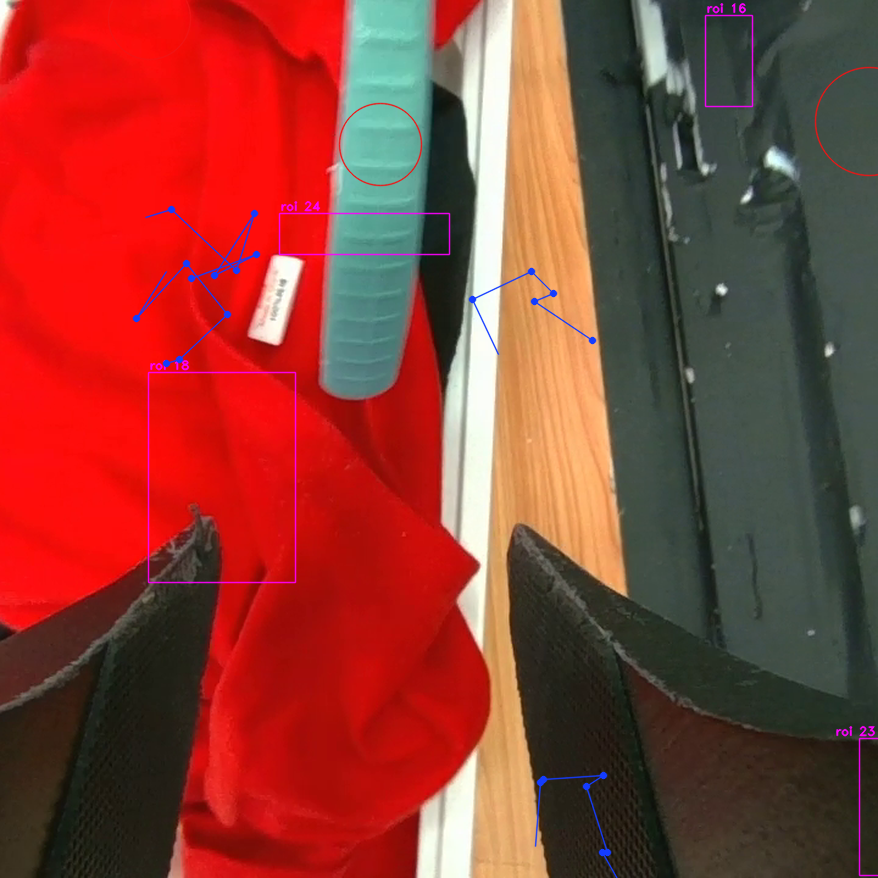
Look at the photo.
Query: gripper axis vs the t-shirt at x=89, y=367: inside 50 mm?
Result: no
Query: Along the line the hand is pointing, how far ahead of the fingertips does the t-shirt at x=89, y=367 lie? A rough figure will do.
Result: about 93 mm
